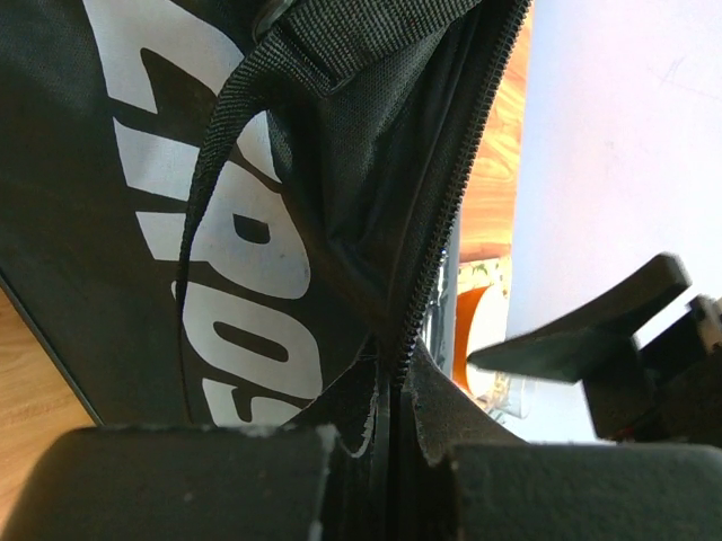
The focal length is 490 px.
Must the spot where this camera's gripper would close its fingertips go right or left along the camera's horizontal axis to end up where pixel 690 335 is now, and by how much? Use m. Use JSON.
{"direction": "right", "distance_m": 0.153}

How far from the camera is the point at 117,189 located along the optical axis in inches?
7.66

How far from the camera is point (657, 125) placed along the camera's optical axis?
2.276ft

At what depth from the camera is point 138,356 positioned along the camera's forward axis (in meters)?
0.225

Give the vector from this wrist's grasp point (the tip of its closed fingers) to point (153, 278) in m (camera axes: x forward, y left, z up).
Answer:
(0.066, 0.098, 0.015)

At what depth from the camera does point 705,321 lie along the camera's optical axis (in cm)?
21.9

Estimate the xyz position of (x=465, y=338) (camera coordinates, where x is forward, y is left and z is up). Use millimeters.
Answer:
(462, -101, -66)

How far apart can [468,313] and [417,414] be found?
1.310ft

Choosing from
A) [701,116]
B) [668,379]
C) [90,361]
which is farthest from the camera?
[701,116]

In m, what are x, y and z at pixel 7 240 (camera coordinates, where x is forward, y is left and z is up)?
(0.181, 0.124, 0.011)

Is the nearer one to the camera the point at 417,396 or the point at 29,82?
the point at 417,396

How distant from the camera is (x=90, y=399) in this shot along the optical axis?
220 mm

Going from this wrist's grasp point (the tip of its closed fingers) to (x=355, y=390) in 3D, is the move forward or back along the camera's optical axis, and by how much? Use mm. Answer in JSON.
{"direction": "back", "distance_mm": 57}

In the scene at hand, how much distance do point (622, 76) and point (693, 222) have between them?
0.809 ft

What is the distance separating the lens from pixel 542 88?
77.3 cm

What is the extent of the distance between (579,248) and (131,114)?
2.395 ft

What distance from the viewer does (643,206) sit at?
71.3cm

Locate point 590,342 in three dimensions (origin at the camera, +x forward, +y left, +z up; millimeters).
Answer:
(253, -124, -39)

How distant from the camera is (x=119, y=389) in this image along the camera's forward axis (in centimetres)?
22.6

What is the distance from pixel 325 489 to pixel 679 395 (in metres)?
0.242

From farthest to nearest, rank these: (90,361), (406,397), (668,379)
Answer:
(668,379) → (90,361) → (406,397)

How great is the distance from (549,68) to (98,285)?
0.769m

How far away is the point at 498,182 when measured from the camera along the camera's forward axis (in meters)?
0.674

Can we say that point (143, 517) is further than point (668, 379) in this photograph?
No

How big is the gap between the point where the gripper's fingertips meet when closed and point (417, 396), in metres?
0.060

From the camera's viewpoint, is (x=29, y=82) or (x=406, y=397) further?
(x=29, y=82)

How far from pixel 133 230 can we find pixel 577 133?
730 mm
